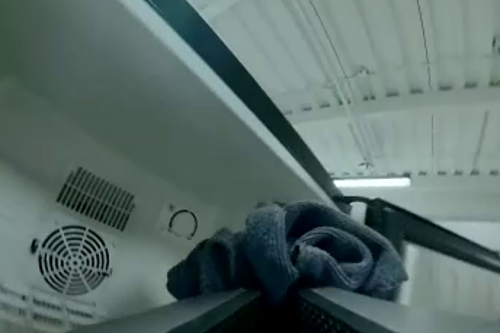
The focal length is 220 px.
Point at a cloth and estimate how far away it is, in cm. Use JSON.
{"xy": [294, 253], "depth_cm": 10.3}
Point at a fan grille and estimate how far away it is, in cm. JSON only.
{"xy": [74, 261], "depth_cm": 18.7}
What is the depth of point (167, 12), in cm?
8.6
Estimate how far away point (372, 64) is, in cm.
176.1
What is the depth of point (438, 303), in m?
0.225
